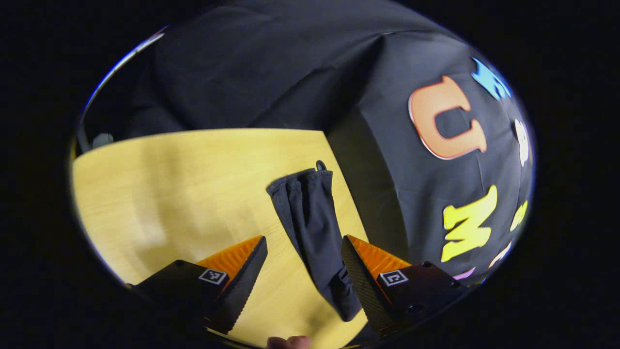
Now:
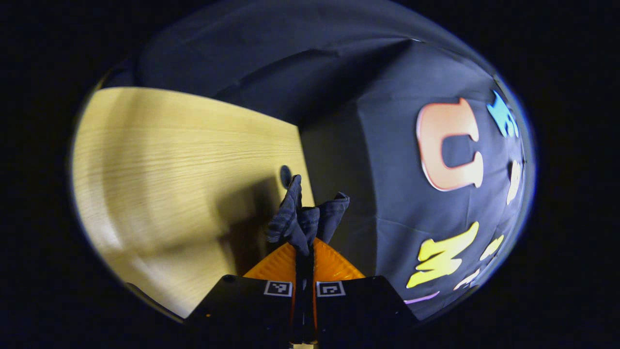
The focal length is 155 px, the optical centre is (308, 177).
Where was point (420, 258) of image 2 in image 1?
[446, 226]
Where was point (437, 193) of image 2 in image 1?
[443, 162]
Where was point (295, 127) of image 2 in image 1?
[321, 132]
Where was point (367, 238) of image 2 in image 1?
[394, 208]
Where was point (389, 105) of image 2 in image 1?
[383, 101]
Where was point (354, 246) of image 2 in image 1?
[385, 217]
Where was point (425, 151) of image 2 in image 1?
[421, 129]
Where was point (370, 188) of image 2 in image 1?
[385, 167]
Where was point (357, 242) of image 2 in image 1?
[386, 213]
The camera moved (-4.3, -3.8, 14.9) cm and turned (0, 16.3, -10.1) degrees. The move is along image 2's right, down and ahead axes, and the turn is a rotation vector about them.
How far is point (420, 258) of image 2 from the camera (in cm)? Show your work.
Same point in image 1: (446, 226)
Lens distortion: too large to triangulate
Estimated depth ≈ 36.2 cm
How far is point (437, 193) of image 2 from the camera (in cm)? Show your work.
Same point in image 1: (443, 162)
Lens distortion: too large to triangulate
Estimated depth ≈ 32.6 cm
